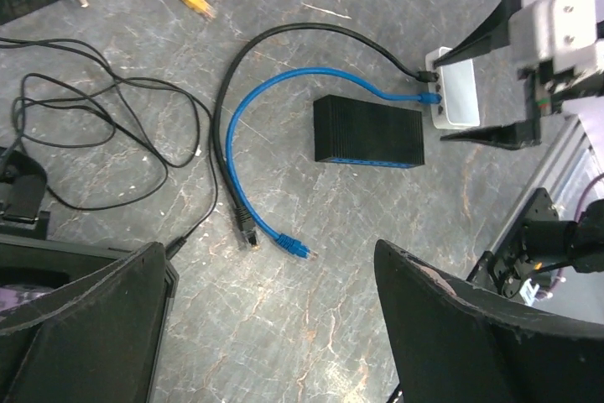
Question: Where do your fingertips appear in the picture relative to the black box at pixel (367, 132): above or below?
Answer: below

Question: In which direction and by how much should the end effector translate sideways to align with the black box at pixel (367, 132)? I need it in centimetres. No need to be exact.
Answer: right 11

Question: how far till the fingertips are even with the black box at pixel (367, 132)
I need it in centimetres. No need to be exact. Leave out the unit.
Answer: 23

